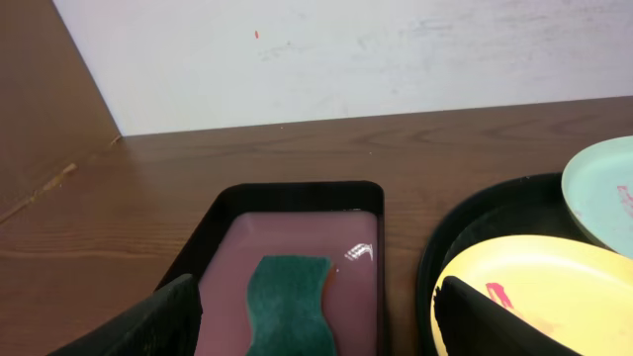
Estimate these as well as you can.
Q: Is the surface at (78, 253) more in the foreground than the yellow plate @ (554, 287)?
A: No.
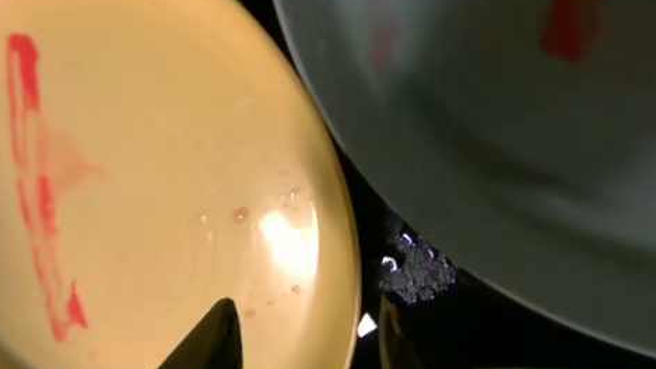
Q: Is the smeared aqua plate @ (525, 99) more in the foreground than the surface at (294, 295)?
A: Yes.
